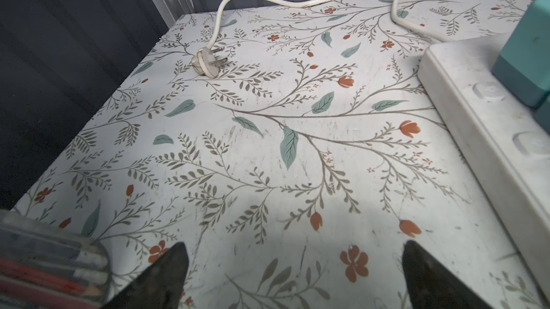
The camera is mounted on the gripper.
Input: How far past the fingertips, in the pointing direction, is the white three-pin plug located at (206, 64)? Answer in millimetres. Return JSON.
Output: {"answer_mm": 181}
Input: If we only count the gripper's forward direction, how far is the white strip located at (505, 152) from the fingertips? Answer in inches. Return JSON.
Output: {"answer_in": 1.6}
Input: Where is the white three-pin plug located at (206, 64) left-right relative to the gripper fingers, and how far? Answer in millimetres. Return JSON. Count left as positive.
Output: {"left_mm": 93}
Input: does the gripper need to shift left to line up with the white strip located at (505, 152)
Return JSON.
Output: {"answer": false}
